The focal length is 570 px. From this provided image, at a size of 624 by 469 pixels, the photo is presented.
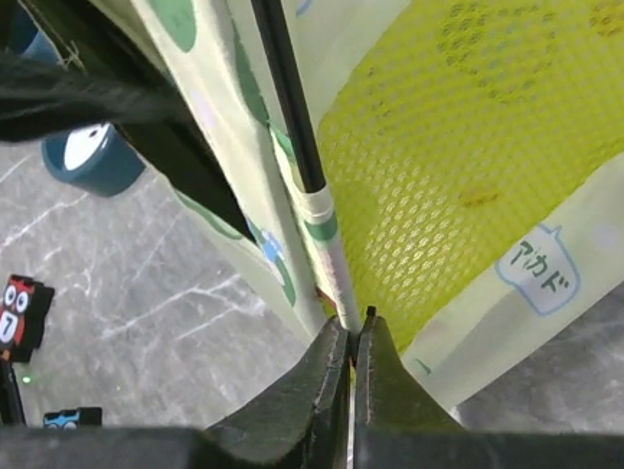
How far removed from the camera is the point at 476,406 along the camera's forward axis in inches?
10.39

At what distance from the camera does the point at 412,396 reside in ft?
0.29

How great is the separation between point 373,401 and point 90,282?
17.51 inches

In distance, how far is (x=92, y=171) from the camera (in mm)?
466

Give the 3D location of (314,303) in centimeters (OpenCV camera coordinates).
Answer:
(0.1, 1.8, 14.4)

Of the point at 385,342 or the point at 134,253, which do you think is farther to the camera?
the point at 134,253

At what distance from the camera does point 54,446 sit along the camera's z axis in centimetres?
3.5

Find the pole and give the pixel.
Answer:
(278, 75)

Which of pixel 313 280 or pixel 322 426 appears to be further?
pixel 313 280

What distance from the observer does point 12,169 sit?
0.62 meters

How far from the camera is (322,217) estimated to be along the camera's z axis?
0.377 feet

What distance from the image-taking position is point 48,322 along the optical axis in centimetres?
51.4

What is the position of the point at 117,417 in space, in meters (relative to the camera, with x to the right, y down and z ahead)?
(-0.142, 0.135, 0.428)

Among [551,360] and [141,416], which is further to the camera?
[141,416]

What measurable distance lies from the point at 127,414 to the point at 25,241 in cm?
23.8

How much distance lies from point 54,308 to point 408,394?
1.601ft

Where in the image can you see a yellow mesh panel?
[541, 103]

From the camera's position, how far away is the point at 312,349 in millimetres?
118

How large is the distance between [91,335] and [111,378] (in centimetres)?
4.7
